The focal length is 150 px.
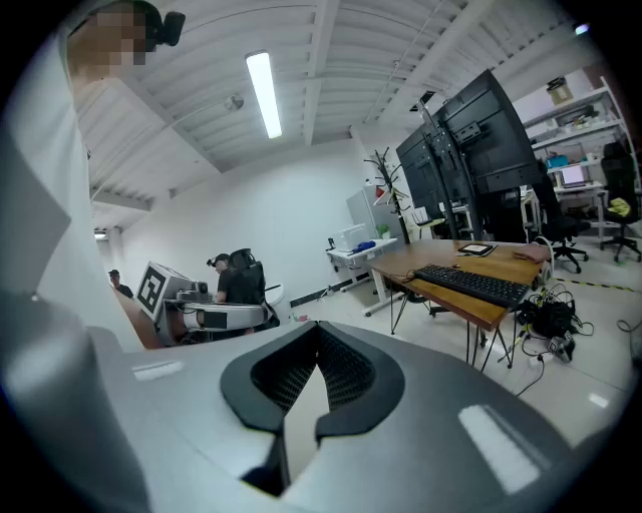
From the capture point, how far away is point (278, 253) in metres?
2.436

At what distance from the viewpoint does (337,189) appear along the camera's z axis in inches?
100.25

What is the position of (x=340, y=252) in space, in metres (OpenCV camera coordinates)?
(0.234, 0.013, 1.836)

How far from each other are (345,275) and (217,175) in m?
2.971

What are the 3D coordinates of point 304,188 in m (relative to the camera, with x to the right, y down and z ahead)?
(-0.293, -1.089, 2.480)

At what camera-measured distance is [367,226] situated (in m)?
2.162

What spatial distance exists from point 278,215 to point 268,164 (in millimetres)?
984

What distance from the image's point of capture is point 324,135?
2.514 metres

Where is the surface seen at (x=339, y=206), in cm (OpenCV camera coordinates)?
(31.5, -78.5, 255.4)

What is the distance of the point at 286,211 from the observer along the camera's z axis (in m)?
2.447

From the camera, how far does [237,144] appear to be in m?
2.014

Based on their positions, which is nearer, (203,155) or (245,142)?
(203,155)

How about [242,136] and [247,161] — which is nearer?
[242,136]

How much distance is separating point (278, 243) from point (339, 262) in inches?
41.94

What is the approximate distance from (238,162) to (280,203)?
1.176 m

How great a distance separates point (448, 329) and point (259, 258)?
258.3cm

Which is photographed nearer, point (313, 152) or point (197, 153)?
point (197, 153)

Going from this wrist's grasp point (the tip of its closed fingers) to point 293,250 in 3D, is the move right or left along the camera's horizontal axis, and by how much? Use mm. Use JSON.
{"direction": "left", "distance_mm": 457}

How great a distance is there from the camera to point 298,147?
2.460 meters

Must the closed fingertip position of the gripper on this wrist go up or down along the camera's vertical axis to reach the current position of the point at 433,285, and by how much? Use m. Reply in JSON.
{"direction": "down", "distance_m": 0.073}

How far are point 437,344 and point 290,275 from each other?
2.143 metres

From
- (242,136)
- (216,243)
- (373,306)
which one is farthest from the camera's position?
(216,243)

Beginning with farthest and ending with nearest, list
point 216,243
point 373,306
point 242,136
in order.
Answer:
point 216,243
point 242,136
point 373,306

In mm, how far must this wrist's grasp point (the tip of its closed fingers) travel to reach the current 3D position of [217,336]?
178

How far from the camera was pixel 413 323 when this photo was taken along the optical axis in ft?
3.878

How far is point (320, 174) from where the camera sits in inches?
98.79

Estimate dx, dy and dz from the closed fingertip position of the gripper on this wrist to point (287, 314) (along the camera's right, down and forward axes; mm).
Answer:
(-472, 825, 1901)
